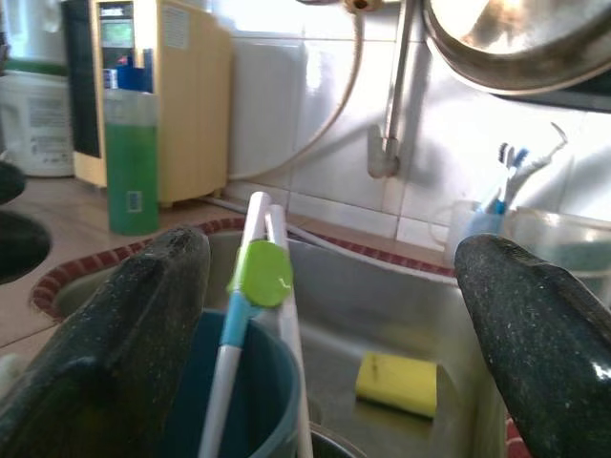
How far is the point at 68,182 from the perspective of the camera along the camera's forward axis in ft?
2.209

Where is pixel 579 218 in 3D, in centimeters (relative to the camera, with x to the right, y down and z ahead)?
(31.4, -0.3, 43.9)

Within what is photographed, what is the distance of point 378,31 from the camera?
52.6 centimetres

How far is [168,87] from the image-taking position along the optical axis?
0.506 m

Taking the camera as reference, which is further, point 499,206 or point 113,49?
point 113,49

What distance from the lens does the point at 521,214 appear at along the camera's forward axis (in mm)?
408

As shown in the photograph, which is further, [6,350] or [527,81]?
[527,81]

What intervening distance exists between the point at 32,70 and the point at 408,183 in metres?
0.637

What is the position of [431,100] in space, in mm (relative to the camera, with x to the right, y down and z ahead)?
(168, -161, 512)

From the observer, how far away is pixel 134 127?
43.7cm

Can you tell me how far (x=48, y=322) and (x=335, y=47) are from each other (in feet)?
1.607

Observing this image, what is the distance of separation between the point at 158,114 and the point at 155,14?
0.119m

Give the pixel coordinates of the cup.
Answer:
[239,381]

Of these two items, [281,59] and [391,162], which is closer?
[391,162]

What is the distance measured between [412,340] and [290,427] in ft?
1.432

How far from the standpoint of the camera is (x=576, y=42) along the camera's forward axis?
36.8cm

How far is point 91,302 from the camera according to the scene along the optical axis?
0.062 meters

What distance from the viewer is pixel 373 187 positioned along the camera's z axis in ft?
1.882
